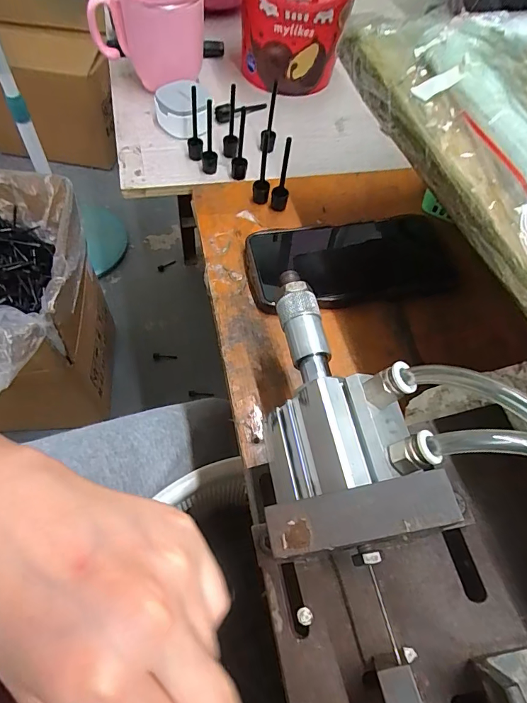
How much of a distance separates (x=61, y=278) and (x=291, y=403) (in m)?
0.564

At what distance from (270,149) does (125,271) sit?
906 millimetres

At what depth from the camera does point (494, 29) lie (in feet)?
0.848

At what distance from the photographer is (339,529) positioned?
152mm

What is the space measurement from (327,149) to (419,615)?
0.416m

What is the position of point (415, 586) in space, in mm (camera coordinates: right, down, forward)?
(73, 115, 198)

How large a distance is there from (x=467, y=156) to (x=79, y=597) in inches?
9.95

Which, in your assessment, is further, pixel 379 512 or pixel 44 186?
pixel 44 186

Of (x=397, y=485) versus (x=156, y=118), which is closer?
(x=397, y=485)

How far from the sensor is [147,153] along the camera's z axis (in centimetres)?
41.4

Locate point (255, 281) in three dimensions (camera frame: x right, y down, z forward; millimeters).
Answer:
(-8, -53, 329)

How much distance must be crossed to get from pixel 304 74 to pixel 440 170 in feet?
1.063

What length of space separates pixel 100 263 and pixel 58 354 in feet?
1.812

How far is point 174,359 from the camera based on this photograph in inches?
43.37

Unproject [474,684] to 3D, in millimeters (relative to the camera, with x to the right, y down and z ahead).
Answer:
(92, 146, 177)

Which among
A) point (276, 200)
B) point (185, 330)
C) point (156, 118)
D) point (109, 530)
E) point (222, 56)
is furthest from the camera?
point (185, 330)

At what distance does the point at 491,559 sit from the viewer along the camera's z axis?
0.648 ft

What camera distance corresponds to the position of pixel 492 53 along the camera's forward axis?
24.6 centimetres

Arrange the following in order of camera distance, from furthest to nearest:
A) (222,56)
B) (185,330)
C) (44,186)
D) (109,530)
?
(185,330) > (44,186) > (222,56) > (109,530)

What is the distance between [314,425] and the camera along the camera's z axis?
0.613 ft

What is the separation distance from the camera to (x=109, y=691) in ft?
0.343

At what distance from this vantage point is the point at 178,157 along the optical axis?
0.416m

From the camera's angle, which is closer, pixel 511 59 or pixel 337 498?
pixel 337 498
